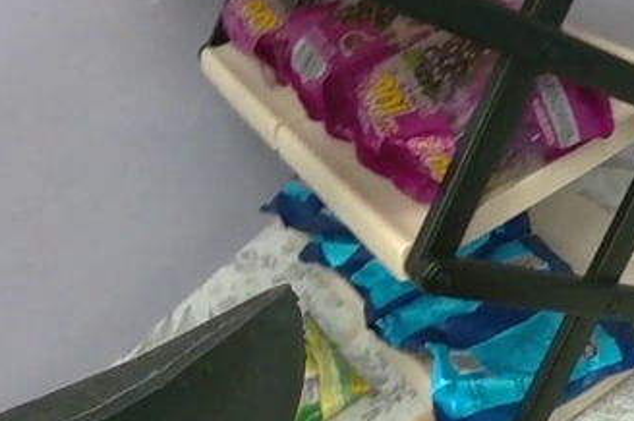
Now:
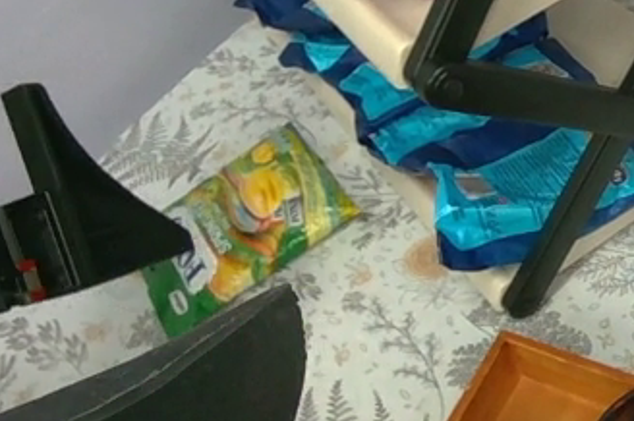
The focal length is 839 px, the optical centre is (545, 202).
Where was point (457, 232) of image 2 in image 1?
[450, 403]
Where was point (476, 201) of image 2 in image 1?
[467, 376]
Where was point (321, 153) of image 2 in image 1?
[335, 338]
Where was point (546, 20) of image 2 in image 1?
[528, 219]
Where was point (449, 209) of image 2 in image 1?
[443, 383]
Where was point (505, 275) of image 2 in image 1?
out of view
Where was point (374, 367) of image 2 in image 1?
out of view
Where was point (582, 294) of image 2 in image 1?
out of view
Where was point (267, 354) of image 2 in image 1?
on the gripper
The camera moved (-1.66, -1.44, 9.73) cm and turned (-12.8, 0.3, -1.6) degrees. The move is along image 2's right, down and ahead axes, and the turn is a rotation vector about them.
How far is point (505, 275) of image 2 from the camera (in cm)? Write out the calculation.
Match in image 1: out of view, so can't triangulate
Estimated depth ≈ 55.8 cm
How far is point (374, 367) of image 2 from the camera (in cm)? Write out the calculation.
Match in image 1: out of view, so can't triangulate
Estimated depth ≈ 56.2 cm
